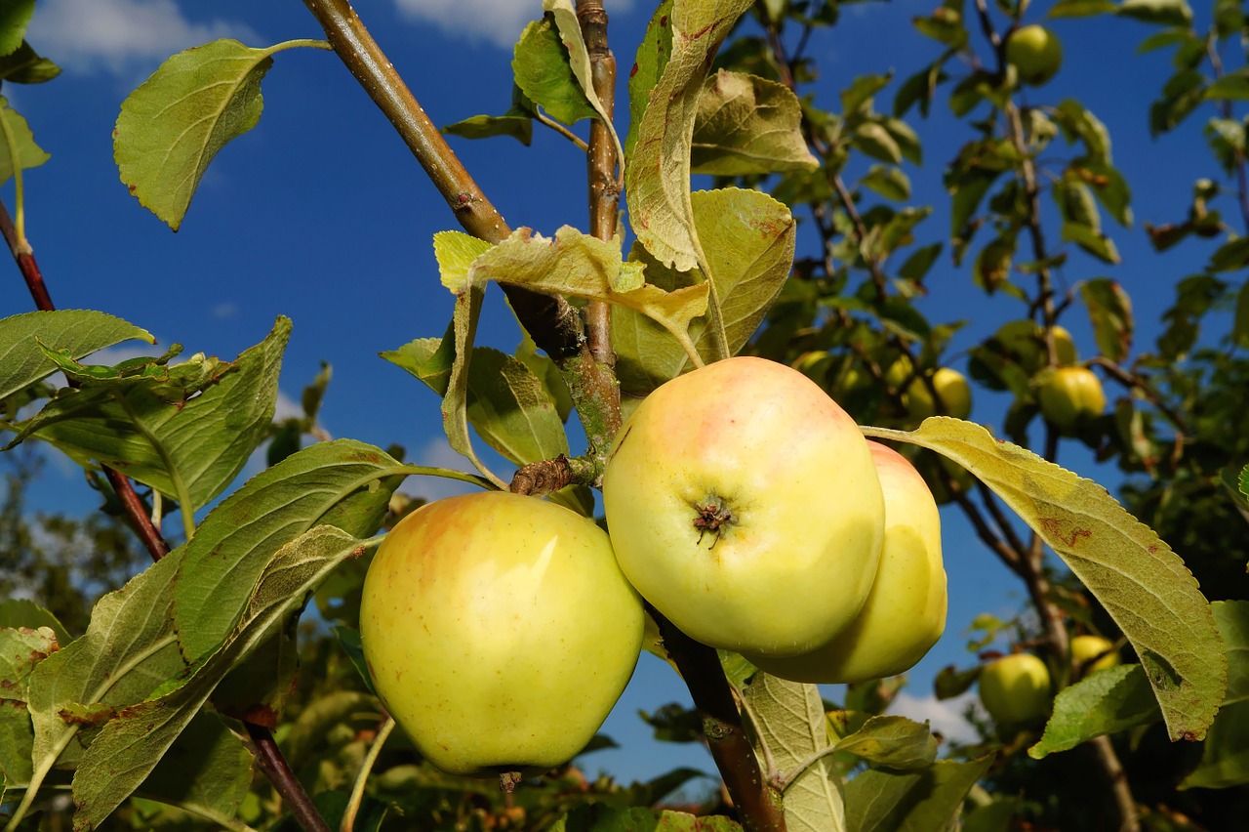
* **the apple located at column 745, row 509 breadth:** 66 mm
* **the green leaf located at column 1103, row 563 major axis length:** 95 mm
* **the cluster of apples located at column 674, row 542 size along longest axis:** 133 mm
